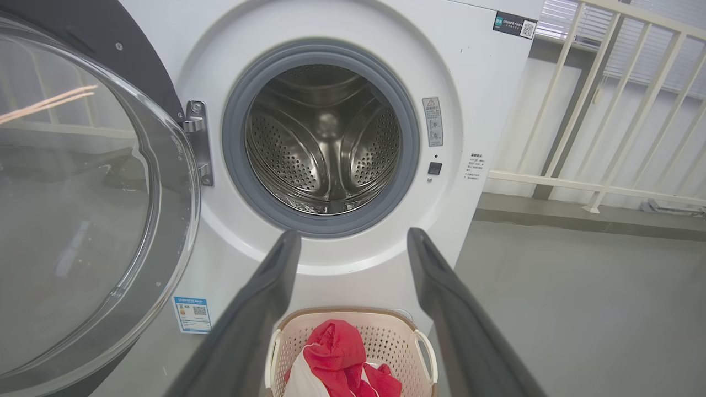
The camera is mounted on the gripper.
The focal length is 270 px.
Question: From where this photo was taken, how far away is the machine located at (485, 111) in inches? Digits only.
Answer: 17.0

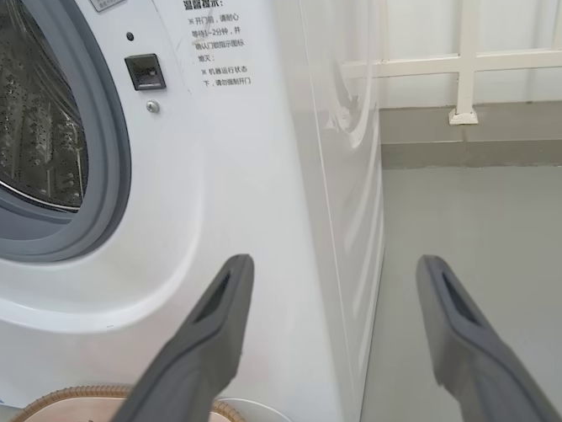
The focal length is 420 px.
Question: From where this photo was taken, how far away is the surface at (521, 240) in inches? Digits only.
Answer: 30.4

